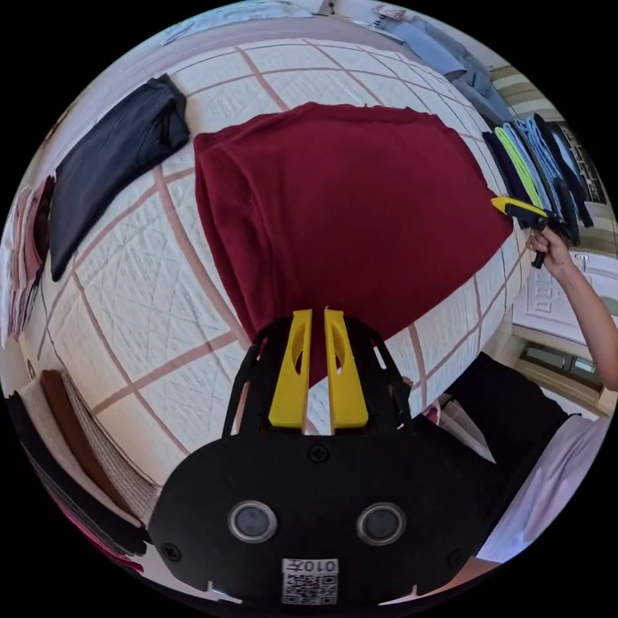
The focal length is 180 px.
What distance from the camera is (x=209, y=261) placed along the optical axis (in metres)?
0.145

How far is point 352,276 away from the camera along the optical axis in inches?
6.74

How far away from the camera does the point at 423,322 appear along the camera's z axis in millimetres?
211

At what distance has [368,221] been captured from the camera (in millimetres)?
163

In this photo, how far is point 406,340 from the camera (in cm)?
20.1

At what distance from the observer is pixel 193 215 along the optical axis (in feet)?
0.429

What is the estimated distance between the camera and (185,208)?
12.9cm

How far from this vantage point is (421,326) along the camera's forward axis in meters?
0.203
